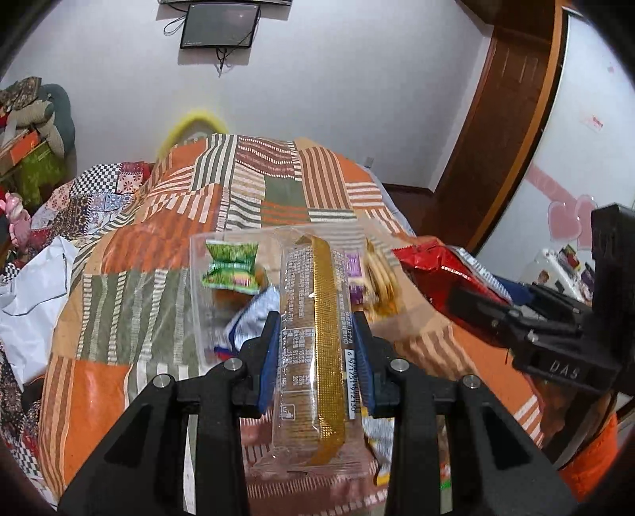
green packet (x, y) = x=230, y=268
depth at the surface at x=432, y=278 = 6 inches
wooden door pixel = x=508, y=131
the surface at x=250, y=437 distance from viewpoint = 7 inches
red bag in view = Yes
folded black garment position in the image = Not in the image
